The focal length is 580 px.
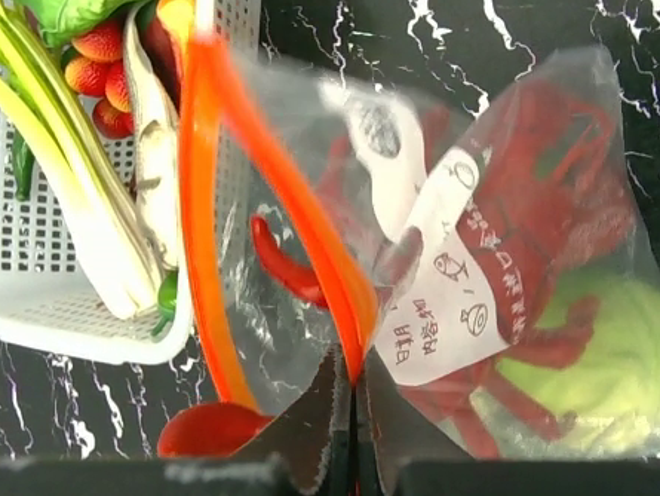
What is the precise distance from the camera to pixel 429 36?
416 mm

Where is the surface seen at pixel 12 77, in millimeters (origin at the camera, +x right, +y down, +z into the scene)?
(-257, -137, 491)

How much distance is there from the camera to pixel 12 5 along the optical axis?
512 millimetres

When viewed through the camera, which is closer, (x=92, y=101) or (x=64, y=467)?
(x=64, y=467)

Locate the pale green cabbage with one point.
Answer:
(631, 354)

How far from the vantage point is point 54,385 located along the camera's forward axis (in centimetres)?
60.4

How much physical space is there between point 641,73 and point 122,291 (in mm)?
383

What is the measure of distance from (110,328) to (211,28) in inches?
8.83

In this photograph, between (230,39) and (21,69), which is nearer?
(230,39)

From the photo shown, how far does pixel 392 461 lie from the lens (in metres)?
0.077

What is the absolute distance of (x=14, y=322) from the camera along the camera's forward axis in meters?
0.472

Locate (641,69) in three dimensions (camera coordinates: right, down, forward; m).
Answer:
(0.187, -0.107, 0.344)

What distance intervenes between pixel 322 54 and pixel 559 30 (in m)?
0.176

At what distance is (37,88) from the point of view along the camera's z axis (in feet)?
1.583

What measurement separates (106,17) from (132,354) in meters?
0.238

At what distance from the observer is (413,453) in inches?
3.17

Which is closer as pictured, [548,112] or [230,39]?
[548,112]

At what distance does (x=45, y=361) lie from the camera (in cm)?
61.2
